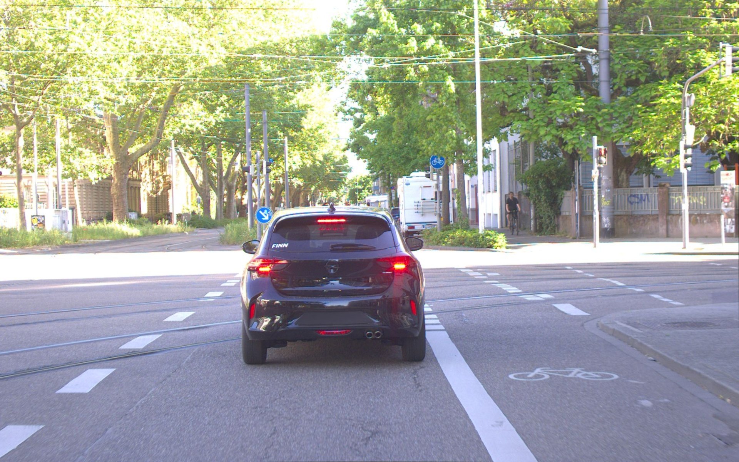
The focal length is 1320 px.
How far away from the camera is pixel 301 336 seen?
11.2 m

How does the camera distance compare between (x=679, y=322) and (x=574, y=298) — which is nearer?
(x=679, y=322)

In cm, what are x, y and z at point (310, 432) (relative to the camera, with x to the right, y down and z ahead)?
(-38, 136, 877)

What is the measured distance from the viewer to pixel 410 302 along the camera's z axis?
11272mm

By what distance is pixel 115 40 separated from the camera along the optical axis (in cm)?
6042

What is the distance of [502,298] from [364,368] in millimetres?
8390

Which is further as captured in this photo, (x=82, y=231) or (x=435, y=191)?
(x=82, y=231)

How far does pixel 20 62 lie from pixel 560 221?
77.8 feet

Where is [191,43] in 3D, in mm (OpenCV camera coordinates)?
(-10056, -10444, 75756)

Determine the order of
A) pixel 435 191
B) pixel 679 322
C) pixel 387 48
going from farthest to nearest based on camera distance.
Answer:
pixel 435 191 > pixel 387 48 > pixel 679 322

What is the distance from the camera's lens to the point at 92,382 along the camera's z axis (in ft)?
37.0

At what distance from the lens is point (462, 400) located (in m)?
10.2

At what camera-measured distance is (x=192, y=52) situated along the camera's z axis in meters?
77.4

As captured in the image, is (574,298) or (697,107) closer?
(574,298)

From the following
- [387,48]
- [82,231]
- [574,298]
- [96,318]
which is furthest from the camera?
[82,231]

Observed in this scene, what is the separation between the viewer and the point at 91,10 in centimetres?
5734

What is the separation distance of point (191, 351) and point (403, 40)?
33302 mm

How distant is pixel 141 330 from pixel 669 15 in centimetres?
3313

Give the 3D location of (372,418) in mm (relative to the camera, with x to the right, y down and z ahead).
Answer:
(39, 1351, 9342)

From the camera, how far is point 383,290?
11.3 m

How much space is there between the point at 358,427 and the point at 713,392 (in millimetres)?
3193

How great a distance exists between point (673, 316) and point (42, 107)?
53.0 m

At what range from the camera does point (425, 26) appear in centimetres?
4476
